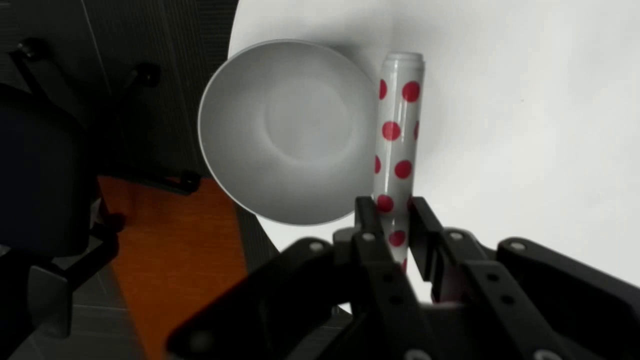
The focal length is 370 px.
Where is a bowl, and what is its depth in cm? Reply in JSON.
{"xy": [290, 101], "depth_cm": 36.7}
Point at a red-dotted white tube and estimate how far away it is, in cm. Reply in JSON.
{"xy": [403, 65], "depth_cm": 15.3}
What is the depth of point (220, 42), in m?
1.089
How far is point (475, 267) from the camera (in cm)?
10.1
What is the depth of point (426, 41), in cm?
33.4
